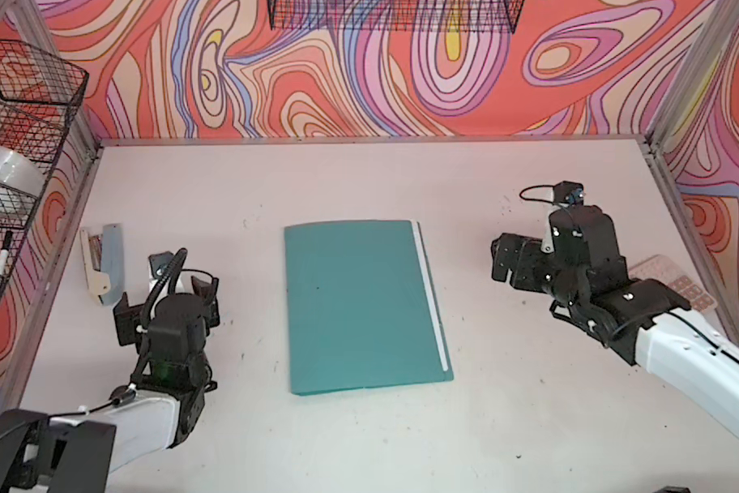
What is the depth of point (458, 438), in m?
0.87
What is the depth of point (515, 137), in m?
1.29
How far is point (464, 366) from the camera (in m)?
0.93
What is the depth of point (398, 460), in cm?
83.9
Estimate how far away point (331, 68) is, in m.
1.15
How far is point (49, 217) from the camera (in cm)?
111.3
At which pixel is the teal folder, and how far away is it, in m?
(365, 309), 0.979 m
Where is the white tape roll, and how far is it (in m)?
(14, 168), 0.772 m
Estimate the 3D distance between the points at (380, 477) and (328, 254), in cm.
37.6
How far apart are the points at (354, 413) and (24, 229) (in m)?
0.52
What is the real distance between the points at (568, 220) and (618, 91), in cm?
68.4
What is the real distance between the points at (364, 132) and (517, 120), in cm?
32.6
